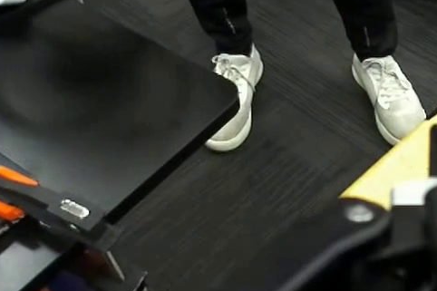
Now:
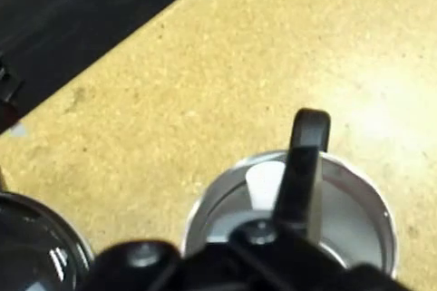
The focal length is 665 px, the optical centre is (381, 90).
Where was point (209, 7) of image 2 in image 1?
hidden
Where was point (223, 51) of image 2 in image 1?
hidden
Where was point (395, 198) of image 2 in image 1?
out of view
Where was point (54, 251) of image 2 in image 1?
out of view
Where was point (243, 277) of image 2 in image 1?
on the gripper
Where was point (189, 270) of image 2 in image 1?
on the gripper
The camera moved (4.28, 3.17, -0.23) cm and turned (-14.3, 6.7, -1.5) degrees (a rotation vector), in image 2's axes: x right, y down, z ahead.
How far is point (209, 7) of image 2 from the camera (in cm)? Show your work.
Match in image 1: hidden, so can't triangulate
Estimated depth ≈ 45.2 cm
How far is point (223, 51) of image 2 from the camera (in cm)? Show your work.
Match in image 1: hidden, so can't triangulate
Estimated depth ≈ 43.5 cm
